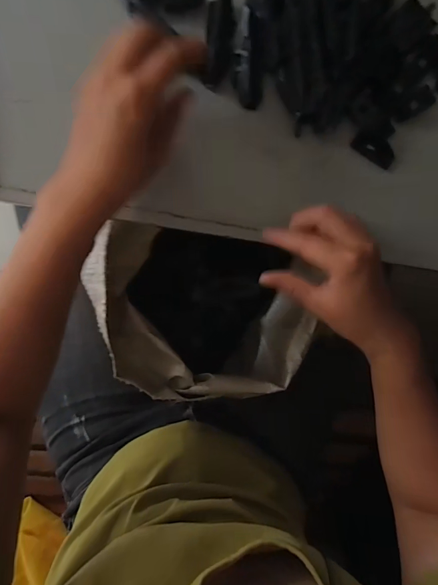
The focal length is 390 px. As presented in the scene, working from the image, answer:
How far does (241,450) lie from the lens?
44.2cm

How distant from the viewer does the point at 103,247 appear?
38.5 centimetres

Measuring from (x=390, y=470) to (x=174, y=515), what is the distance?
0.207 meters

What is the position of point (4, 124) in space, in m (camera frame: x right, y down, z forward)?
(-0.184, -0.143, 0.335)

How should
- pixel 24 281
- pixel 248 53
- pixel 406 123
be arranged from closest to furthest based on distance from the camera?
pixel 24 281 → pixel 248 53 → pixel 406 123

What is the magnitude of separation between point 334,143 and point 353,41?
0.256 feet

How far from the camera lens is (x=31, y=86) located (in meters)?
0.343

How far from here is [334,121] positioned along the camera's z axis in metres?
0.345

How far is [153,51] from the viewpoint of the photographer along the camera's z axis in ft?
0.852

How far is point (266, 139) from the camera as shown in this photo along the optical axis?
369 mm

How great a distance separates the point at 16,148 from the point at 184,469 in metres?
0.343

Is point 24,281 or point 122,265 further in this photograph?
point 122,265

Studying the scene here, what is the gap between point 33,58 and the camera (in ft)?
1.123

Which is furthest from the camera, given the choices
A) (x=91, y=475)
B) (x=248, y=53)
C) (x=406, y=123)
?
(x=91, y=475)

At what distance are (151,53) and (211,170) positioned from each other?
133 millimetres

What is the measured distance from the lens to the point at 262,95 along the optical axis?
34.2 cm

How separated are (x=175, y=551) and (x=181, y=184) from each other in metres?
0.310

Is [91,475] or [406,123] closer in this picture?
[406,123]

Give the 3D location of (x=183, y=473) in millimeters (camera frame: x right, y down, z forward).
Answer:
(-36, 186, 391)

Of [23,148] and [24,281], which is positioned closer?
[24,281]

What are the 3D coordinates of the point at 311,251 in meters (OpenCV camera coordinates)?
(0.072, -0.031, 0.305)

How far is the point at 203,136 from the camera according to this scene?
1.205 ft

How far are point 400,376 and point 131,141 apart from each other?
0.903 ft
